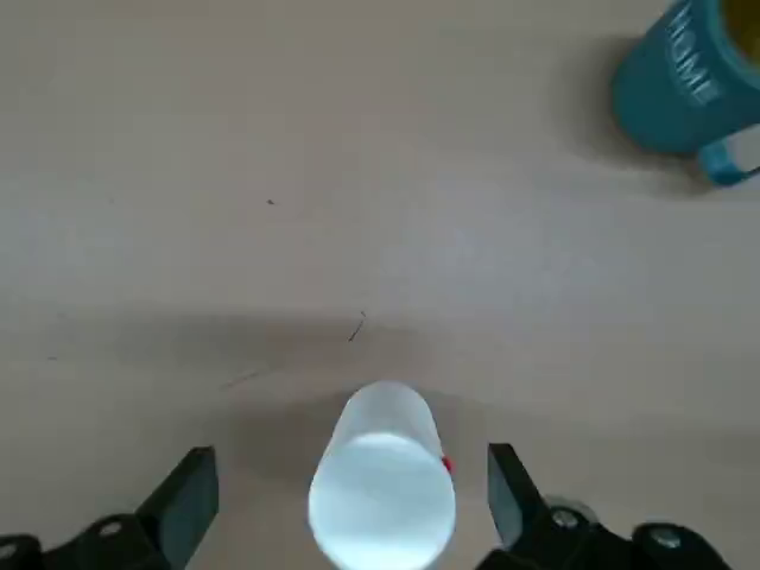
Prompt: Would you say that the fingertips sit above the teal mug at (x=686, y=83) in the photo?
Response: No

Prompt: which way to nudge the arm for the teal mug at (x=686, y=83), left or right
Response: Right

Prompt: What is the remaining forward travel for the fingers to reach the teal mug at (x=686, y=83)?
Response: Approx. 3.2 inches

